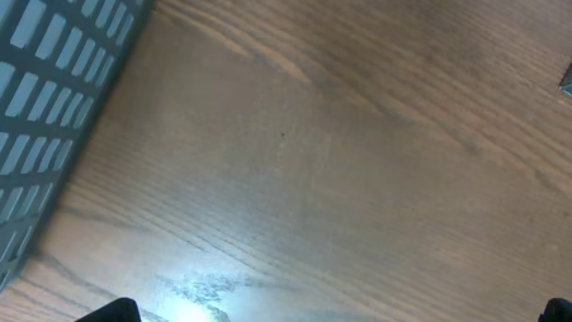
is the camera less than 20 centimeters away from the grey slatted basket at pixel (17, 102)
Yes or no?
no
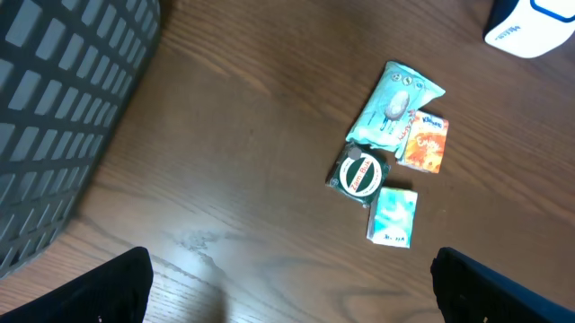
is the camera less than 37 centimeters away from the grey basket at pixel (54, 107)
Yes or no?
yes
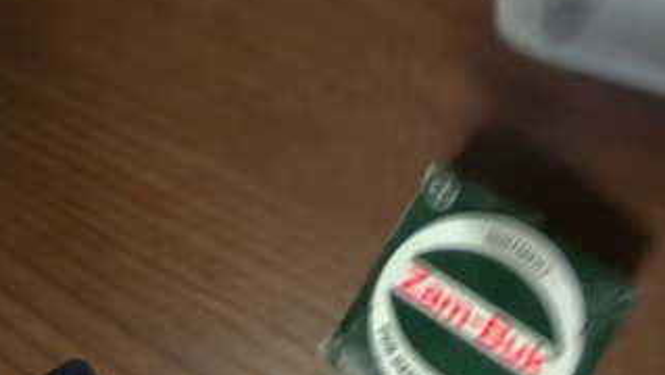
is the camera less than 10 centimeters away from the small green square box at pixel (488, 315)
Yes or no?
no
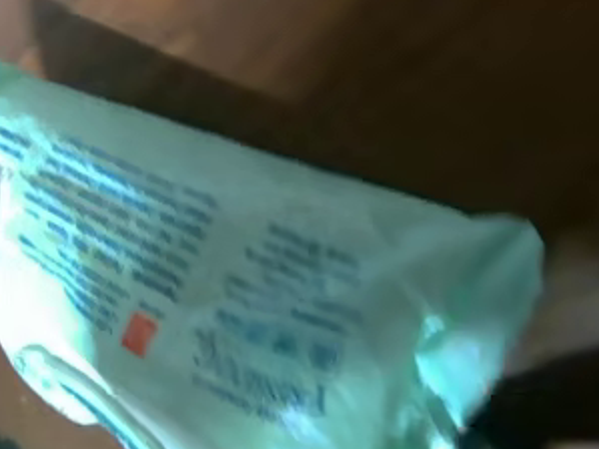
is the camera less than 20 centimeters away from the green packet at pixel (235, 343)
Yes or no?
yes
